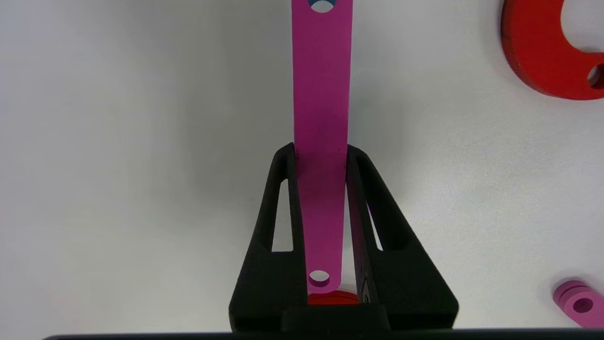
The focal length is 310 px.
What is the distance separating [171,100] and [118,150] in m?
0.04

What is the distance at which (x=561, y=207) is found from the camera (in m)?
0.14

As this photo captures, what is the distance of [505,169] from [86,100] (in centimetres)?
20.7

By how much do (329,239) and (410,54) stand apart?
0.286ft

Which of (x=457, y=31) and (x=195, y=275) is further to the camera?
(x=195, y=275)

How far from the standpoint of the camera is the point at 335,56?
10.3 cm

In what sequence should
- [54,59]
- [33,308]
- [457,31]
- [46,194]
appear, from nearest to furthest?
[457,31] < [54,59] < [46,194] < [33,308]

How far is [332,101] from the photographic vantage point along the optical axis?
10.9 centimetres

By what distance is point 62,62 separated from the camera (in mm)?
147

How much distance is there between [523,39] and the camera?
121 mm

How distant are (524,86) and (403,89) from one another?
0.05m

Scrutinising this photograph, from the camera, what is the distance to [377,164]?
14.6cm

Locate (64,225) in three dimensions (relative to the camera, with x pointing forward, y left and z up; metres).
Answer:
(0.174, 0.136, -0.034)

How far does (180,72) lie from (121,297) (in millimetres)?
142

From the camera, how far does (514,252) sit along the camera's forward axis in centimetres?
15.3

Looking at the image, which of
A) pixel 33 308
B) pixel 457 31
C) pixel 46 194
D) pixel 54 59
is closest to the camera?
pixel 457 31

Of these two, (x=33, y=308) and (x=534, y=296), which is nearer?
(x=534, y=296)

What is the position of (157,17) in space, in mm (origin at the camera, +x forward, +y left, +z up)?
(137, 64, 68)

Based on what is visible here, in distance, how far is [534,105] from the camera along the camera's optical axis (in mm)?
132

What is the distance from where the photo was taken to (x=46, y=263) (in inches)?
7.23

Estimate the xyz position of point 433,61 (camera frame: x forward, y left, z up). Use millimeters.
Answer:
(131, -58, 46)

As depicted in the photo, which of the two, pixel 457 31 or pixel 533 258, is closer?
pixel 457 31

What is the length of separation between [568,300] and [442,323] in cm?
13.9
